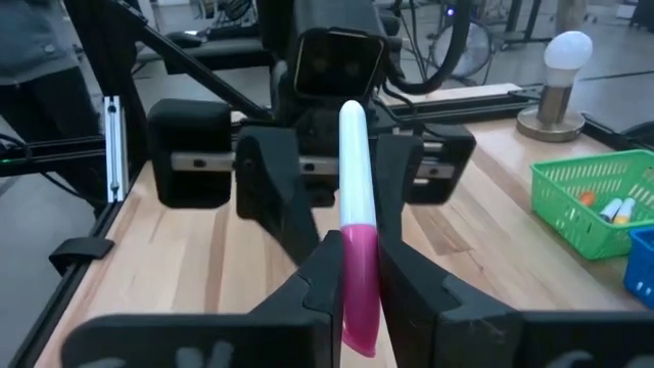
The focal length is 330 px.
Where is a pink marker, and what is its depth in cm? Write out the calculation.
Pixel: (358, 219)
Edge pixels: (341, 229), (377, 228)
Span in pixels = √((377 − 341)² + (229 − 228)²) = 36 px
Real span ≈ 1.1 cm
Distance from the camera = focal length × real span ÷ span in pixels = 330 × 1.1 ÷ 36 = 10.1 cm
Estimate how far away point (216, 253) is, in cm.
36.1
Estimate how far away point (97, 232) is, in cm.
39.2
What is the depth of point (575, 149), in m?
0.512
